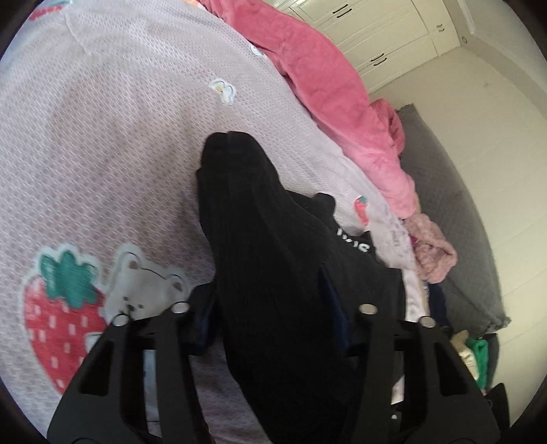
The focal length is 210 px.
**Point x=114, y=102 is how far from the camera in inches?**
3.6 in or so.

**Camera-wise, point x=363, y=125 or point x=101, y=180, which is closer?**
Point x=101, y=180 is nearer.

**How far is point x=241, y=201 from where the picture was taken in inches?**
I'd estimate 4.6 in.

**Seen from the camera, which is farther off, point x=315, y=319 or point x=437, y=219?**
Point x=437, y=219, it's more distant.

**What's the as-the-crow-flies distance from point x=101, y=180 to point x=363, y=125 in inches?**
Straight line: 18.0 in.

